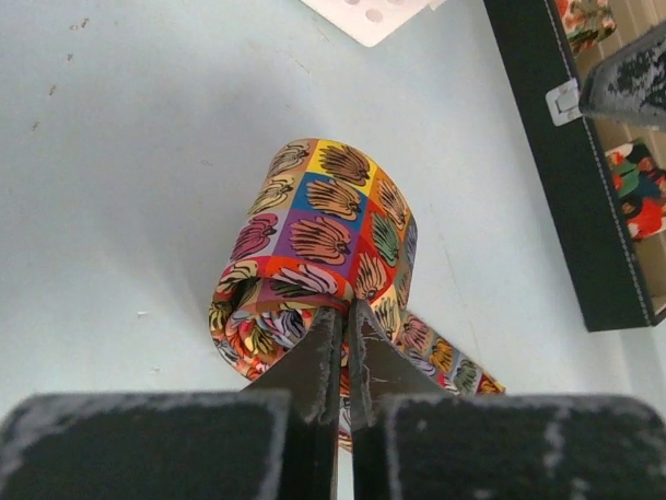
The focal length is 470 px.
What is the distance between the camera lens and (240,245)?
0.486 feet

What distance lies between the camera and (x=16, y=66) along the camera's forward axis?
0.161 meters

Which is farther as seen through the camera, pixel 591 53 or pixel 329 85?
pixel 591 53

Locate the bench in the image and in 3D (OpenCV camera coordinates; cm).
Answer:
(53,208), at (-9.2, -1.4, 15.8)

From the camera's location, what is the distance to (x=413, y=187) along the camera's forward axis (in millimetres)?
267

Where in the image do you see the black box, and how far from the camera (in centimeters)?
(570, 186), 33.9 centimeters

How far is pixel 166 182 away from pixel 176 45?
62 mm

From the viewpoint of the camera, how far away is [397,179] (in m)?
0.261

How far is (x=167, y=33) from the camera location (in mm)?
198

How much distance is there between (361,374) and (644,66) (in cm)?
10.4

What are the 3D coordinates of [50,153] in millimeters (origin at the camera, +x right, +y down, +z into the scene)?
(-94, -32, 161)

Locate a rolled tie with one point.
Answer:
(641, 188)

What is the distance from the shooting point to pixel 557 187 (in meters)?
0.347

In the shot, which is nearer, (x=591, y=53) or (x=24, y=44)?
(x=24, y=44)

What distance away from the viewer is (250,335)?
5.96 inches

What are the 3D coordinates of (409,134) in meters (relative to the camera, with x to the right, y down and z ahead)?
(0.045, -0.068, 0.276)

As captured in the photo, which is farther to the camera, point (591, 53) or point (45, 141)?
point (591, 53)

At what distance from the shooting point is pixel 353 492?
61mm

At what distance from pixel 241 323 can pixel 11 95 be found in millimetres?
108
